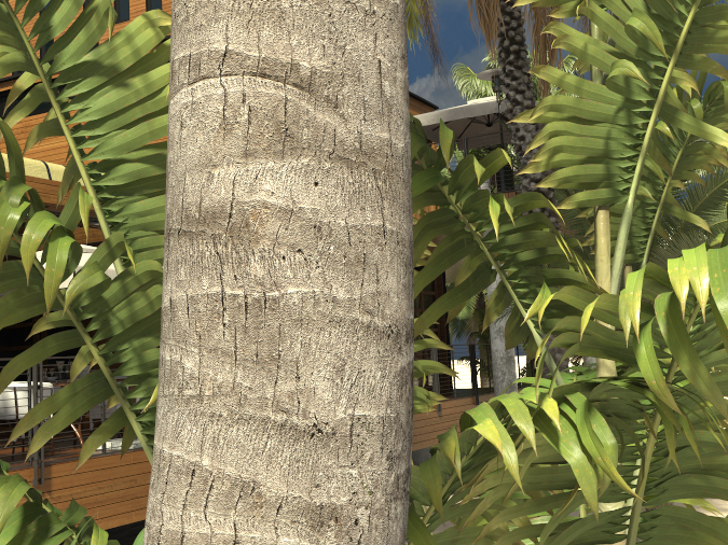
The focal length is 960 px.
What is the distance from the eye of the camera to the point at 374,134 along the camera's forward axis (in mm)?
1447

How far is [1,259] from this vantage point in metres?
2.48

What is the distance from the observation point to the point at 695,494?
2815mm

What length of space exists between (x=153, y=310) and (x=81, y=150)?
59 centimetres

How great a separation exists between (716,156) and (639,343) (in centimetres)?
413

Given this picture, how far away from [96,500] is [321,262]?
8.81 meters

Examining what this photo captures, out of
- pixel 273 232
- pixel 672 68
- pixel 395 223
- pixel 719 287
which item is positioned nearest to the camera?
pixel 273 232

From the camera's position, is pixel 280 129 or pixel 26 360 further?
pixel 26 360

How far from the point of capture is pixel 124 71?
2.88m

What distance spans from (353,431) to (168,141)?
55 centimetres

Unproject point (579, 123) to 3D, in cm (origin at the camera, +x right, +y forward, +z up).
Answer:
(73, 321, 51)

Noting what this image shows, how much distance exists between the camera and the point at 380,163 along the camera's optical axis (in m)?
1.45

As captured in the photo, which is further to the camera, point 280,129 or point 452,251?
point 452,251

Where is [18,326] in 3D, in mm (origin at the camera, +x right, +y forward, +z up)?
(-6912, 19601, -1085)

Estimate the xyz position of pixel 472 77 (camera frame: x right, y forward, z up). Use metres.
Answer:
(4.42, 38.44, 7.94)

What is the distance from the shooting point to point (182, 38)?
1498mm

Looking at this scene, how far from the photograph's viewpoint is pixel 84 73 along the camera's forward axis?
2857mm

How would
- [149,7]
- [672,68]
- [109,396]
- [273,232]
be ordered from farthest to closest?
[149,7]
[672,68]
[109,396]
[273,232]

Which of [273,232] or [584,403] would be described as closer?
[273,232]

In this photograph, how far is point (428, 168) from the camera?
2.93m

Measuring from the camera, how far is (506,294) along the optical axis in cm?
329

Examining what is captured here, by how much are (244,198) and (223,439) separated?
34cm

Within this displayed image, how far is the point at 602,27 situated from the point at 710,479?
4.84 feet
